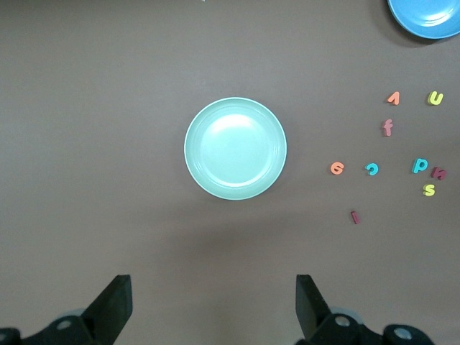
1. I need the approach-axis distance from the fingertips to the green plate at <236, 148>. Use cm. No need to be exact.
~40 centimetres.
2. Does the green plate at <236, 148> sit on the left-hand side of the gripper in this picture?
No.
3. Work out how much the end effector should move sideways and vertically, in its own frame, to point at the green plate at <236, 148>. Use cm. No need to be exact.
Right by 2 centimetres and up by 8 centimetres.
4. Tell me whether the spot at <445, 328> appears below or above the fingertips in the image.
Below.
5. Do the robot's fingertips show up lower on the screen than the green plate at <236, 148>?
Yes.
